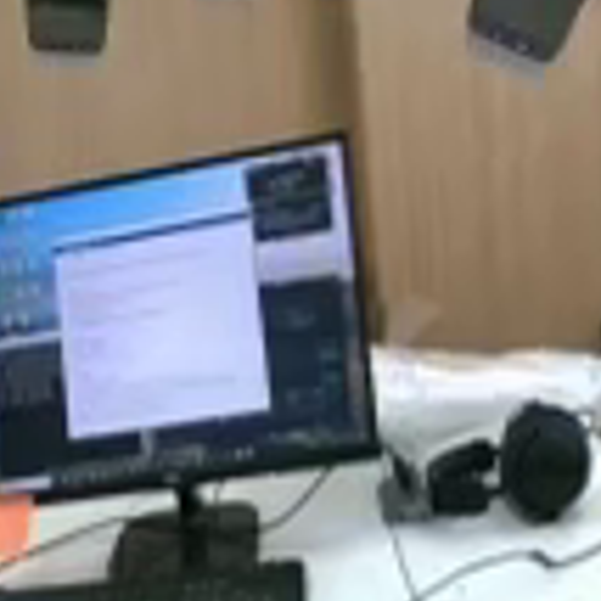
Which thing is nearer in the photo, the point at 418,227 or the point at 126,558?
the point at 126,558

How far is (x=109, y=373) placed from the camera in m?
1.025

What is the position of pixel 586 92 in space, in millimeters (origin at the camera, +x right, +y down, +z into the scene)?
(909, -507, 2586)

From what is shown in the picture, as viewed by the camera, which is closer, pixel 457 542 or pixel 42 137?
pixel 457 542

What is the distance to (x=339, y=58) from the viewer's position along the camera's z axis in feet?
9.110

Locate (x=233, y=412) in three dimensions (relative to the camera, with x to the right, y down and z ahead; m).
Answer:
(-0.091, 0.111, 1.022)

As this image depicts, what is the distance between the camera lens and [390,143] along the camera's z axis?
2.556 metres

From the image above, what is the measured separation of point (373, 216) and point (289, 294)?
1586 mm

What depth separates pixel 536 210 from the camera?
2617 millimetres

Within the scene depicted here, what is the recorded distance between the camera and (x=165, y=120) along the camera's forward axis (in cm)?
273.8

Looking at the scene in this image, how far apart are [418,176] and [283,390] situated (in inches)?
65.07

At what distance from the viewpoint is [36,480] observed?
1.021 metres

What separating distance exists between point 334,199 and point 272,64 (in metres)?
1.827

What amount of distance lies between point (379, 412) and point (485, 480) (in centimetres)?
15.3

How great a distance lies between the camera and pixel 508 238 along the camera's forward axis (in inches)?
103.16

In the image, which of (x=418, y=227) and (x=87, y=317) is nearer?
(x=87, y=317)

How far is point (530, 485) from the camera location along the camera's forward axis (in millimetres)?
1014

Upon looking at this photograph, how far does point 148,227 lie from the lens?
1.030 m

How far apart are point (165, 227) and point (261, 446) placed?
0.833ft

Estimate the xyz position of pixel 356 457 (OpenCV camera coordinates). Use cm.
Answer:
(6.9, 15.1, 101.8)

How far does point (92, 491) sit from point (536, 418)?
58.3 cm
